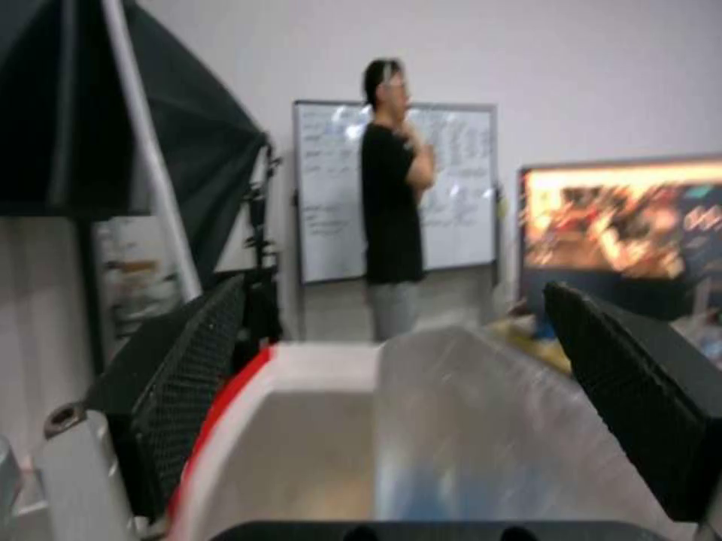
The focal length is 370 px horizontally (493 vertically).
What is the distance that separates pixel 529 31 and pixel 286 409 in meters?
3.288

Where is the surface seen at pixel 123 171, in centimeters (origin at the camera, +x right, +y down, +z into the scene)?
(-63.7, -20.1, 95.8)

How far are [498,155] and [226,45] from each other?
6.948 feet

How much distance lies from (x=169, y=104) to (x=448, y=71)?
230.3 centimetres

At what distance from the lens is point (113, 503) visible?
0.060 meters

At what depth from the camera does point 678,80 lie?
315.8 centimetres

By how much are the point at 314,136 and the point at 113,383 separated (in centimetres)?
250.2

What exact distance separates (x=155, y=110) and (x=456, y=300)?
9.260 ft

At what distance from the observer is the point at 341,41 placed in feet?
8.455

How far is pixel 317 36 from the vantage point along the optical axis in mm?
2537

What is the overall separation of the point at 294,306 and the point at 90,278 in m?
1.582

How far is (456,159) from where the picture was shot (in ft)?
9.358

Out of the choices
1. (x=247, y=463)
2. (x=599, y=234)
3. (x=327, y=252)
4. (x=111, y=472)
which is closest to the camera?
(x=111, y=472)

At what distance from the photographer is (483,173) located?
292.4cm

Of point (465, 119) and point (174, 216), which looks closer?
point (174, 216)

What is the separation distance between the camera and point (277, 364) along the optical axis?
32.8 cm

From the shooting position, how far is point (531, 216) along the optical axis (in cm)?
131.6

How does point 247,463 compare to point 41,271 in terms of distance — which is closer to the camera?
point 247,463

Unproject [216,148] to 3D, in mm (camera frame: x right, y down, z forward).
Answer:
(-460, -290, 1132)

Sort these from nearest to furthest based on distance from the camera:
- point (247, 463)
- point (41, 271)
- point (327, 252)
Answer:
point (247, 463) < point (41, 271) < point (327, 252)

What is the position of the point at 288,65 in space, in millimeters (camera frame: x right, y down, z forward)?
(-521, -1073, 2510)

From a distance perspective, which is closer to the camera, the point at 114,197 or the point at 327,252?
the point at 114,197

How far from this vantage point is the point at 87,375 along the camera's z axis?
107.1 centimetres
